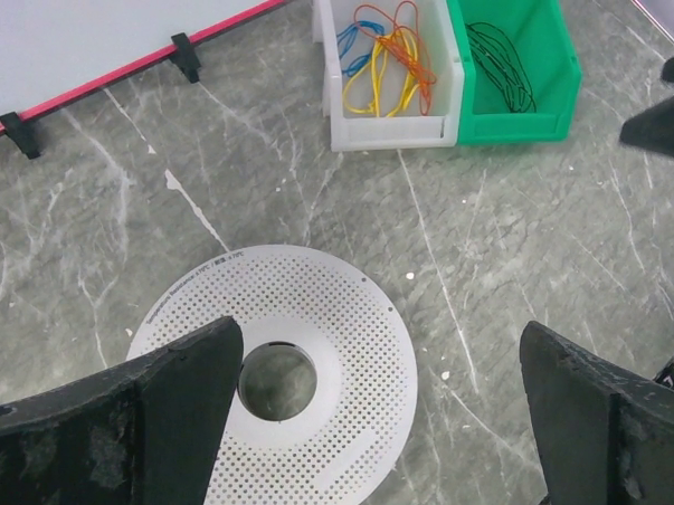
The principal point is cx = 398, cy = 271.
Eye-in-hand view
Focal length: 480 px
xyz of the white perforated spool relative to the camera, in m, axes x right, y up, z forward.
(-0.066, -0.132, 0.320)
